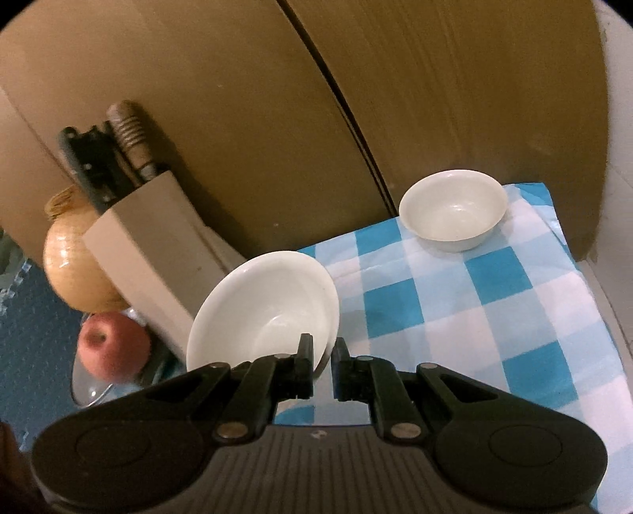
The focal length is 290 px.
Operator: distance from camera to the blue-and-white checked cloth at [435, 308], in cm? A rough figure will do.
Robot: 26 centimetres
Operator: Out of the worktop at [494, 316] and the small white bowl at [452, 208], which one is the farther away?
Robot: The small white bowl
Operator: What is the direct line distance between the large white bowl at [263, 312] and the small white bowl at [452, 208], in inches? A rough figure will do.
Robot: 10 inches
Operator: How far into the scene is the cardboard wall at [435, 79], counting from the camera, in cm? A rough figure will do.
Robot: 24 centimetres
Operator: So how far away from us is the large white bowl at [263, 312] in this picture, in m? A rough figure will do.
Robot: 0.20 metres
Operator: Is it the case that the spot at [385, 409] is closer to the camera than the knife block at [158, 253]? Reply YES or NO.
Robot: YES
